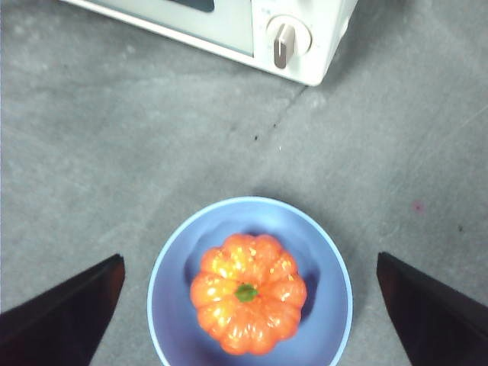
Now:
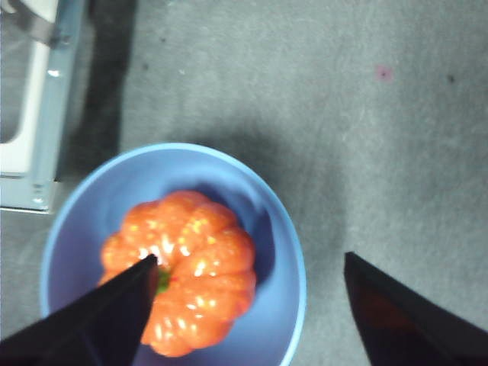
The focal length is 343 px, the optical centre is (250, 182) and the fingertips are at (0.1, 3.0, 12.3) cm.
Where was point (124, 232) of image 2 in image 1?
[230, 250]
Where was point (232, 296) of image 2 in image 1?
[292, 322]
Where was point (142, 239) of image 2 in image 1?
[244, 259]
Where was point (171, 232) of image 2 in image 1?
[265, 262]
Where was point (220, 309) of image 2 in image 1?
[283, 329]
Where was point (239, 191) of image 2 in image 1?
[302, 250]
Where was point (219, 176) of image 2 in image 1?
[291, 233]
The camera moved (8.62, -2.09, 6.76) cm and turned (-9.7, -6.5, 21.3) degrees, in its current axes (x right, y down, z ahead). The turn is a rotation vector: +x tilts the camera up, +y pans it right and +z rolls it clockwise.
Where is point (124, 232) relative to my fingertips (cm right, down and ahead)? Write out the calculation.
In image 1: (230, 250)
Lens distortion: small
Corrected for the turn = (230, 250) rotated by (9.7, 6.5, -21.3) degrees = (283, 188)
Parallax in x = 283 - 124 = 159 px
Pixels from centre = 283 - 250 = 33 px
Depth = (focal length × move right - pixels from centre × move ahead) / parallax = (343 × 8.62 - 33 × 6.76) / 159 = (2956.66 - 223.08) / 159 = 2733.58 / 159 = 17.2 cm
Right of the camera = (x - centre x) × depth / focal length = (124 - 250) × 17.2 / 343 = -6.3 cm
Down from the camera = (y - centre y) × depth / focal length = (232 - 182) × 17.2 / 343 = 2.5 cm
Offset = (right, down, depth) - fingertips = (-6.3, 2.5, 17.2) - (0.1, 3.0, 12.3) = (-6.4, -0.5, 4.9) cm
Would closing now pinch that exact spot? no
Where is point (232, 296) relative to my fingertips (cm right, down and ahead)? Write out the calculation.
In image 1: (292, 322)
Lens distortion: small
Corrected for the turn = (292, 322) rotated by (9.7, 6.5, -21.3) degrees = (365, 231)
Parallax in x = 365 - 232 = 133 px
Pixels from centre = 365 - 250 = 115 px
Depth = (focal length × move right - pixels from centre × move ahead) / parallax = (343 × 8.62 - 115 × 6.76) / 133 = (2956.66 - 777.4) / 133 = 2179.26 / 133 = 16.4 cm
Right of the camera = (x - centre x) × depth / focal length = (232 - 250) × 16.4 / 343 = -0.9 cm
Down from the camera = (y - centre y) × depth / focal length = (296 - 182) × 16.4 / 343 = 5.5 cm
Offset = (right, down, depth) - fingertips = (-0.9, 5.5, 16.4) - (0.1, 3.0, 12.3) = (-1.0, 2.5, 4.1) cm
Would closing now pinch that exact spot? no
